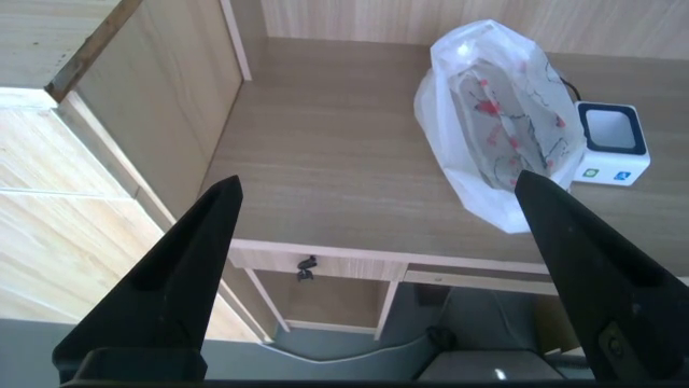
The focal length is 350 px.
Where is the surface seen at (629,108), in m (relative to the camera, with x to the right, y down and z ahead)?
(0.418, -0.133, 0.509)

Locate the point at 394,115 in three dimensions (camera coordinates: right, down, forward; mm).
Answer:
(91, -140, 593)

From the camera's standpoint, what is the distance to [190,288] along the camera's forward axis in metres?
0.091

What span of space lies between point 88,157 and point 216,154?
0.231 metres

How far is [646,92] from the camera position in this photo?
624 millimetres

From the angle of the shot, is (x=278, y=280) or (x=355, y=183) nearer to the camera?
(x=355, y=183)

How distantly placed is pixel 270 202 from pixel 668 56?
31.05 inches

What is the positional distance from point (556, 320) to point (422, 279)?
619 mm

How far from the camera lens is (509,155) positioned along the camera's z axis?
1.765 ft

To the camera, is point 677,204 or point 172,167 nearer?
point 172,167

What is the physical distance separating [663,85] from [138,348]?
34.40 inches

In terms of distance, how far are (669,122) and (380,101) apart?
0.478 m

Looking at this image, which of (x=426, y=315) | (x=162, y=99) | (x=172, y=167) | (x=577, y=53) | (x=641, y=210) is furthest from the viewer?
(x=426, y=315)

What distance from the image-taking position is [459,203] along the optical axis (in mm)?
497

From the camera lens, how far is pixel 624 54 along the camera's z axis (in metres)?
0.673

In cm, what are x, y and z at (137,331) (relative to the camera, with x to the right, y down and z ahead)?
(-4.1, 2.7, 7.3)

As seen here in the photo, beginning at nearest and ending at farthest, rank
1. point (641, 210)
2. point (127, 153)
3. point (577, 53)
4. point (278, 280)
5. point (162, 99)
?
1. point (127, 153)
2. point (162, 99)
3. point (641, 210)
4. point (577, 53)
5. point (278, 280)

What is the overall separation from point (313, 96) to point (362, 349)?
741 mm

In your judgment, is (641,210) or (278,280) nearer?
(641,210)

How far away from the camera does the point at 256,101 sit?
61.2cm

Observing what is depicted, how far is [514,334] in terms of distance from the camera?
40.74 inches

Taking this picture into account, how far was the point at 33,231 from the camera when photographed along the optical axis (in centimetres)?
46.1

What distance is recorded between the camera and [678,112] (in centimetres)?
59.6
